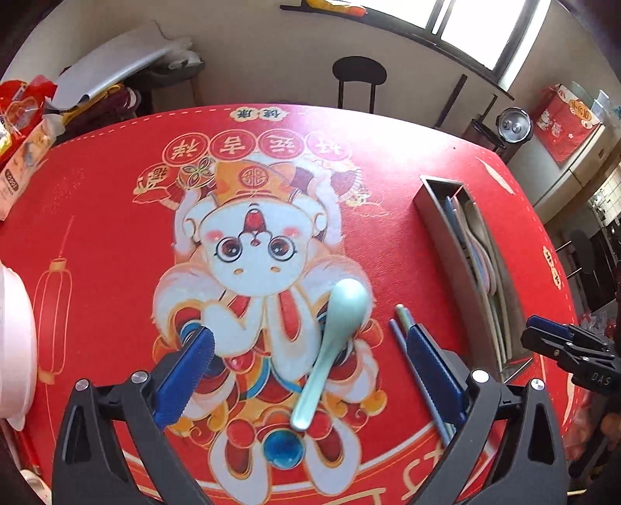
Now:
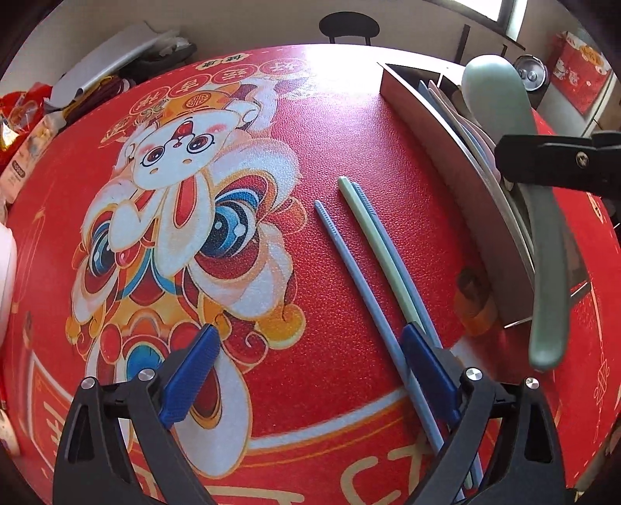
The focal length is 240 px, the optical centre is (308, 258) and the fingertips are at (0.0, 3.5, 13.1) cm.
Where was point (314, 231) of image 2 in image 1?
[388, 344]
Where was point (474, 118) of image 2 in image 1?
[478, 232]
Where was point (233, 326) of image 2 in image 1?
[348, 408]
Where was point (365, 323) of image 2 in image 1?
[417, 393]
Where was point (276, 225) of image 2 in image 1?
[365, 341]
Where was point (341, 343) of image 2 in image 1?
[404, 406]
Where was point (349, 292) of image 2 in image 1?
[407, 379]
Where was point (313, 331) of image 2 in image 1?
[390, 403]
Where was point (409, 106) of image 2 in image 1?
[438, 228]
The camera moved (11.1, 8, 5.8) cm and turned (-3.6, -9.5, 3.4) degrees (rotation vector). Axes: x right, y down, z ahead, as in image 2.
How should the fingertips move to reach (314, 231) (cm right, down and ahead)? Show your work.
Match in image 1: (388, 344)
Lens distortion: too large to triangulate
Depth by eye ≈ 14.2 cm
Right of the camera = (x - centre x) × depth / focal length = (314 - 308) × 14.2 / 240 = 0.4 cm
Down from the camera = (y - centre y) × depth / focal length = (231 - 258) × 14.2 / 240 = -1.6 cm
From the fingertips = (right, down, depth) - fingertips = (0.4, -1.6, 14.2) - (0.0, 3.5, 13.1) = (0.4, -5.1, 1.1) cm
Between the fingers? no
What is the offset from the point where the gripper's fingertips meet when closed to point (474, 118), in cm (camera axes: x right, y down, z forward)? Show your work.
Match in image 1: (478, 232)
Lens distortion: too large to triangulate
Depth by eye ≈ 17.5 cm
Right of the camera ≈ 17.6 cm
Down from the camera ≈ -14.9 cm
From the fingertips = (right, down, depth) - fingertips = (17.6, -14.9, 17.5) - (0.0, 3.5, 13.1) = (17.6, -18.4, 4.4) cm
Between the fingers? no
